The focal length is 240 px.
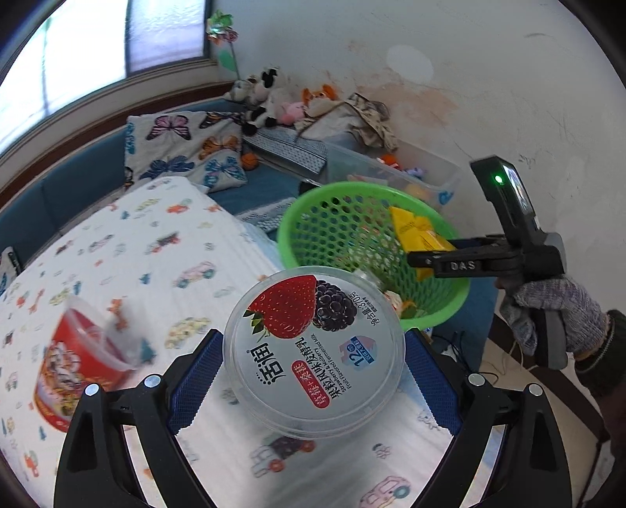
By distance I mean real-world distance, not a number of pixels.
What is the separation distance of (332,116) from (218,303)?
929 millimetres

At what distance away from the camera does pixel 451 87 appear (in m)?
0.55

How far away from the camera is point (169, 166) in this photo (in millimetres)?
845

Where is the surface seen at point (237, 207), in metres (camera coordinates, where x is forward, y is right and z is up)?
(0.869, -0.287, 0.224)

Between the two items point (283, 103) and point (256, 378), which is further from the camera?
point (283, 103)

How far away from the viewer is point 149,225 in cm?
30.8

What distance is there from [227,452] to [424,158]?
98.2 cm

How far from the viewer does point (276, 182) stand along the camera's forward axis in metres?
1.01

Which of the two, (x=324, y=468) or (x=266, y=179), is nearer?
(x=324, y=468)

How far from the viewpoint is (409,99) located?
69.4cm

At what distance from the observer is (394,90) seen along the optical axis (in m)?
0.71

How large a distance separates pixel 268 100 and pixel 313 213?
973mm

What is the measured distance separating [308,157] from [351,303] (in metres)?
0.91

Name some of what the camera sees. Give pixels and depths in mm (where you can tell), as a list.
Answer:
- clear round yogurt tub (315, 351)
- white quilt (137, 250): 271 mm
- basket (313, 231): 397 mm
- red cup (78, 363)
- yellow packet (418, 231): 269 mm

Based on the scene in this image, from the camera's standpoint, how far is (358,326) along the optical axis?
11.7 cm

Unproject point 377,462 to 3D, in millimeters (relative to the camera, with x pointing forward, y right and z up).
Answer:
(135, 50, -152)

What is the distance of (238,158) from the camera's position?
1029mm

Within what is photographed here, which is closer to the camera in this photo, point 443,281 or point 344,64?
point 443,281
